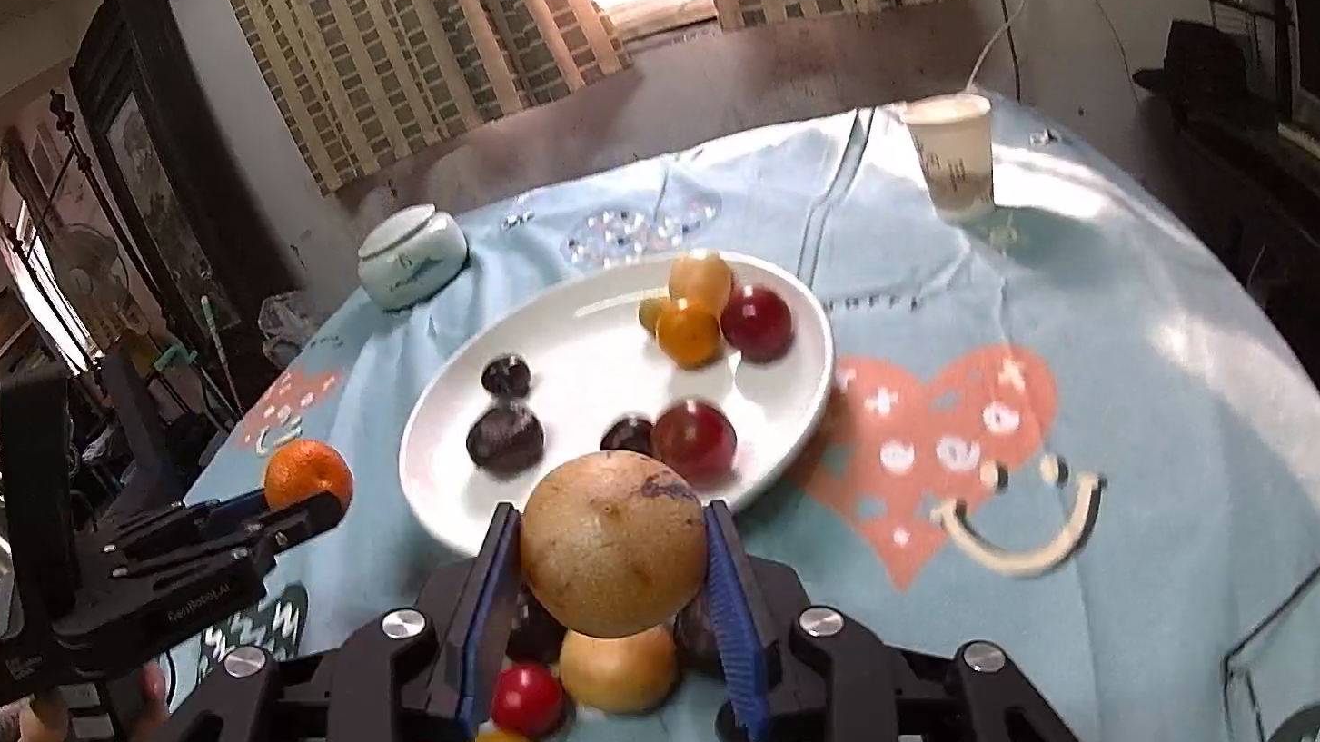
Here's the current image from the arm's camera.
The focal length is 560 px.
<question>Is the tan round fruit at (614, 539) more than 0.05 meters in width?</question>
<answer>No.</answer>
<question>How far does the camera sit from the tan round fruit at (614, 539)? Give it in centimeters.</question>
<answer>About 10.1 centimeters.</answer>
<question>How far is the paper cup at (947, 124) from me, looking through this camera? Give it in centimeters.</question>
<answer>About 30.4 centimeters.</answer>
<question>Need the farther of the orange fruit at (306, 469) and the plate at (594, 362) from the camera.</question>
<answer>The plate.</answer>
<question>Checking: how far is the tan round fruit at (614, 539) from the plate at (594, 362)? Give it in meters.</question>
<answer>About 0.276 meters.</answer>
